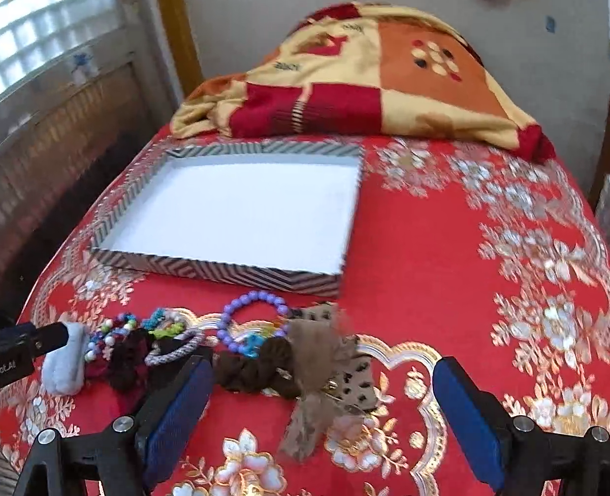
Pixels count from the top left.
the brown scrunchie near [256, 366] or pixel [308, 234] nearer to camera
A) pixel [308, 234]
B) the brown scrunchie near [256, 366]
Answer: B)
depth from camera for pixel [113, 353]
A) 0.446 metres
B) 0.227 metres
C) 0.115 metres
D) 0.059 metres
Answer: B)
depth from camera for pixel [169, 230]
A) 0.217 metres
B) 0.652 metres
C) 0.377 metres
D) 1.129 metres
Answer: C)
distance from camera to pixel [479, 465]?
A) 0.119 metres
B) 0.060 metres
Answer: B)
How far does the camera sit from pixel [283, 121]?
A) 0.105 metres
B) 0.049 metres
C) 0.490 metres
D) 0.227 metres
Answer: C)
